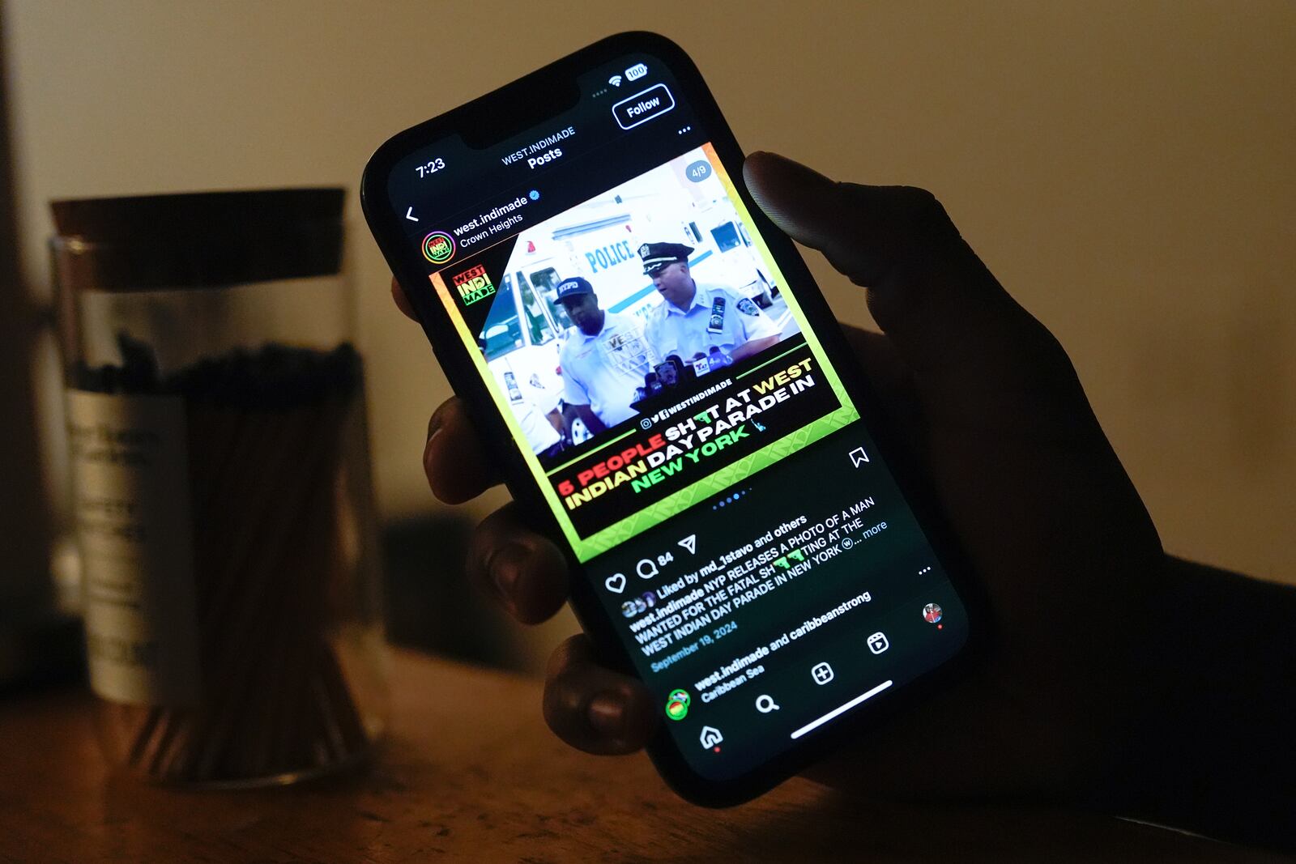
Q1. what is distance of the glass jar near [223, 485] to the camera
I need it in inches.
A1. Approximately 16.4 in.

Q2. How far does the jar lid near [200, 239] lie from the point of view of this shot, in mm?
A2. It's 418 mm away.

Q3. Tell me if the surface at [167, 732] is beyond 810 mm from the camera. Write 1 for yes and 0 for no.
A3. 0

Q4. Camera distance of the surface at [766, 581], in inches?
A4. Somewhere near 15.0 in.

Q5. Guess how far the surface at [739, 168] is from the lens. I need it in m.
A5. Depth: 0.396 m.

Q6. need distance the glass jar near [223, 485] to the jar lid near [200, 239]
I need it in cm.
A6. Estimated: 6.1 cm.

